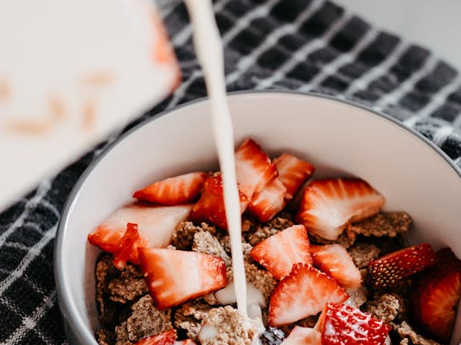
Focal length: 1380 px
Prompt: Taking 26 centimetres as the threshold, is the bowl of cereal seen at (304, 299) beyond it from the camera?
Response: Yes.

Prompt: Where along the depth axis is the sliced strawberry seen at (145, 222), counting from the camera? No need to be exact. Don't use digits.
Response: Fifty-one centimetres.

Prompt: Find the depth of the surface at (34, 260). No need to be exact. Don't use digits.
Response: Fifty-one centimetres.

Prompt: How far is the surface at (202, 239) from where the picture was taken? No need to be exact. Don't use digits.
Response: Fifty-one centimetres.

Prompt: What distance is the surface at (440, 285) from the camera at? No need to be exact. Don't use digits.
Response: Fifty centimetres.

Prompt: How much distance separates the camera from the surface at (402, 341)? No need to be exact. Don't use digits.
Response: Forty-eight centimetres.

